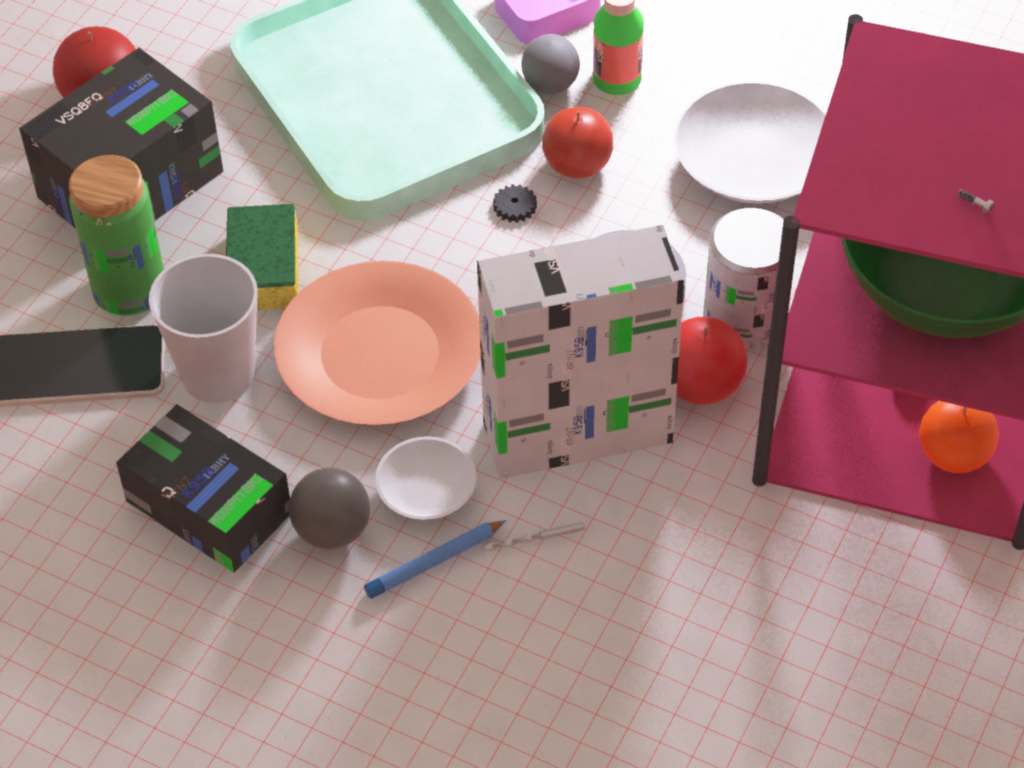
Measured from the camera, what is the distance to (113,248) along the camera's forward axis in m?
1.973

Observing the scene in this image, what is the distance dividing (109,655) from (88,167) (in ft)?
1.386

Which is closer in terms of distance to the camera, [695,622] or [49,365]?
[695,622]

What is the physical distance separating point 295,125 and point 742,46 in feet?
1.456

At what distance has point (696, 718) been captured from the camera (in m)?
1.798

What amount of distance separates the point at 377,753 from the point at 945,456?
20.73 inches

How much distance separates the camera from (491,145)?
213.6 cm

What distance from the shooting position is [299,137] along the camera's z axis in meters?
2.146

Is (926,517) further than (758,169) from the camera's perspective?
No

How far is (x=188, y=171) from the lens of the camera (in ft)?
6.941

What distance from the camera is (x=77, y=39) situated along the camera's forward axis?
2160 mm

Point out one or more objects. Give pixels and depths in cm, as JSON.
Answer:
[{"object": "bottle", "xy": [618, 47], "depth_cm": 216.1}, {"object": "marker", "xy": [431, 558], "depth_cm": 187.7}]

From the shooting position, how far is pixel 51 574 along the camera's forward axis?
1.888m

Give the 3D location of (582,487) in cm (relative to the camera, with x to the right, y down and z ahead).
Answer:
(5.9, 8.7, 193.3)

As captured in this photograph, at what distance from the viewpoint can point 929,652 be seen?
6.008 ft

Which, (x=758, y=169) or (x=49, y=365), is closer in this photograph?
(x=49, y=365)

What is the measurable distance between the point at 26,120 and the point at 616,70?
1.858ft

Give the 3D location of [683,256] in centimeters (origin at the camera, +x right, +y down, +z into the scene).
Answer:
(15.6, -11.6, 208.6)
